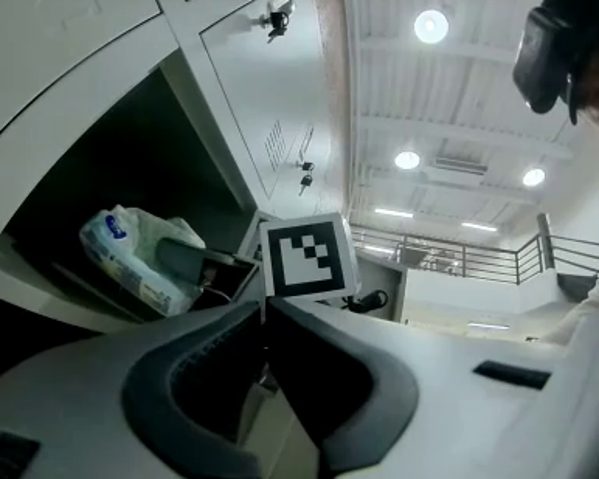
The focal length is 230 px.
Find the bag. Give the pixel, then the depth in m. (140, 258), 0.21 m
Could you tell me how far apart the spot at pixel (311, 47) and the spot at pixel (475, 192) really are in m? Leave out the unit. 6.20
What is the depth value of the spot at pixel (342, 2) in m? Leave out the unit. 2.25
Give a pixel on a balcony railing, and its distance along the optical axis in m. (464, 251), 4.75 m
